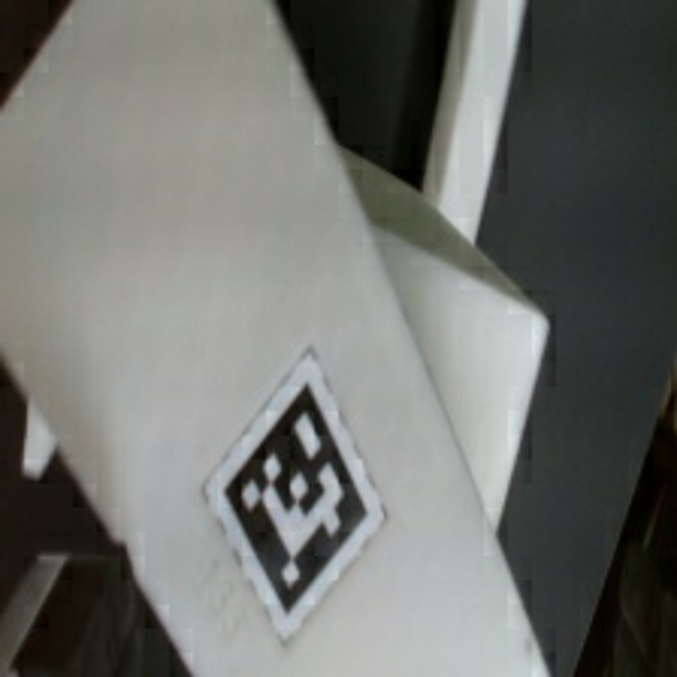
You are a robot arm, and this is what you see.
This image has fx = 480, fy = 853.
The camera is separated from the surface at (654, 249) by 275 millimeters.
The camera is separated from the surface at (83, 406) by 83 millimeters.
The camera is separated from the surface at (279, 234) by 83 millimeters.
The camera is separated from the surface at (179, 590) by 91 millimeters.
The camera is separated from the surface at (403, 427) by 92 millimeters.
